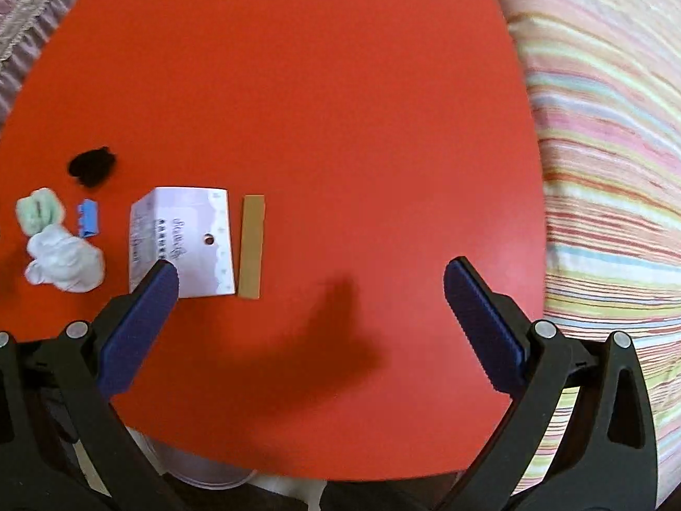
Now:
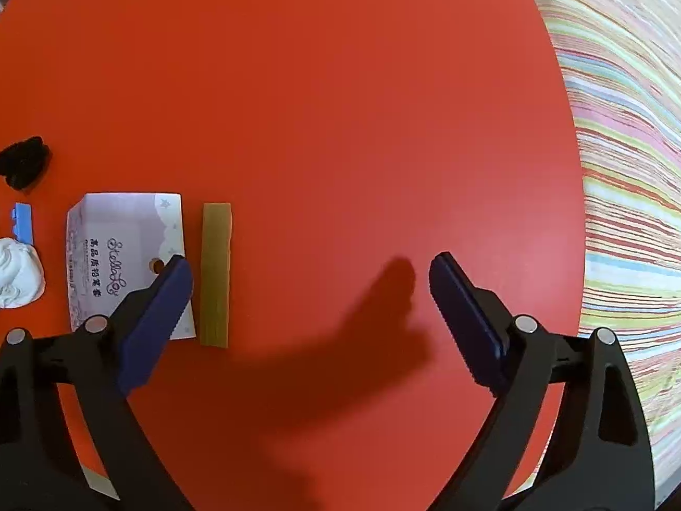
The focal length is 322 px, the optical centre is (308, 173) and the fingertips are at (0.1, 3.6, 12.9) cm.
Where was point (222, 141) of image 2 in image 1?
[257, 152]
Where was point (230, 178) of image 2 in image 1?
[263, 178]
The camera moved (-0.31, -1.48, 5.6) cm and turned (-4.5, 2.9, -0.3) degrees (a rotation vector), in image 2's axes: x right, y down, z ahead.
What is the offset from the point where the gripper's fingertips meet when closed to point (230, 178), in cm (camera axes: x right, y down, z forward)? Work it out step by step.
Same point in image 1: (263, 178)
Lens distortion: small
Corrected for the turn = (263, 178) rotated by (4.5, -2.9, 0.3) degrees = (246, 152)
Parallax in y = 152 − 178 = -26 px
Pixels from centre = 152 − 173 = -21 px
Depth = (focal length × move down − pixels from centre × move ahead) / parallax = (322 × (-1.48) − (-21) × 5.6) / (-26) = (-476.56 − (-117.6)) / (-26) = -358.96 / (-26) = 13.8 cm
Right of the camera = (x − centre x) × depth / focal length = (230 − 308) × 13.8 / 322 = -3.3 cm
Down from the camera = (y − centre y) × depth / focal length = (178 − 173) × 13.8 / 322 = 0.2 cm
Offset = (right, down, depth) − fingertips = (-3.3, 0.2, 13.8) − (0.1, 3.6, 12.9) = (-3.4, -3.4, 0.9) cm
Between the fingers? no
